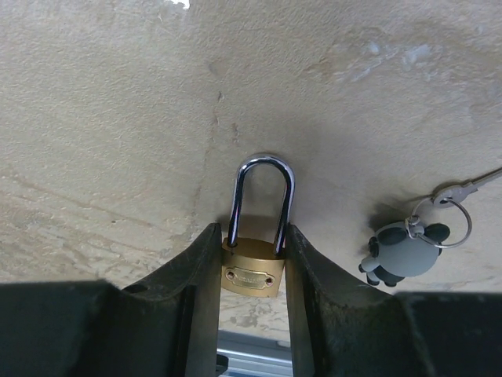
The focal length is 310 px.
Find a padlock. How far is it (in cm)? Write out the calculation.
Location: (253, 262)
Edge pixels: (230, 221), (285, 228)
Size in the image = √((285 - 230)² + (228 - 221)²) = 55 px
Actual size ≈ 2.5 cm
Distance from the camera = focal length × actual size / size in the image = 310 × 2.5 / 55 = 14.1 cm
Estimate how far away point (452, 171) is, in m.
0.12
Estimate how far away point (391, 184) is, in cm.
12.8
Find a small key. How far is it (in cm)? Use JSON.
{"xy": [457, 192], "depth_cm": 12.8}
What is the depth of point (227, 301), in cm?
21.6
